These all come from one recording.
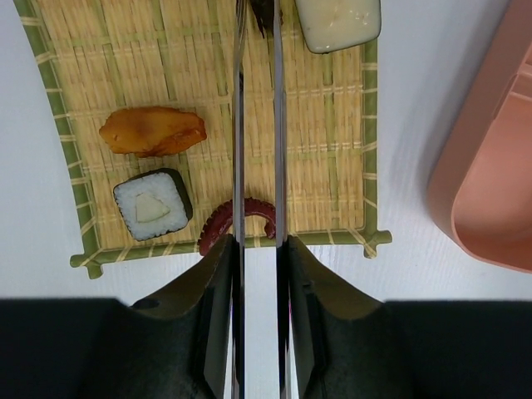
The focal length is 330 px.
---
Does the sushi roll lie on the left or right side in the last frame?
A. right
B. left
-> B
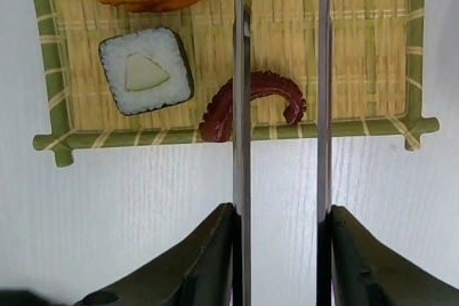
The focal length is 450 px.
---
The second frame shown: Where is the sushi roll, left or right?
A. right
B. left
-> B
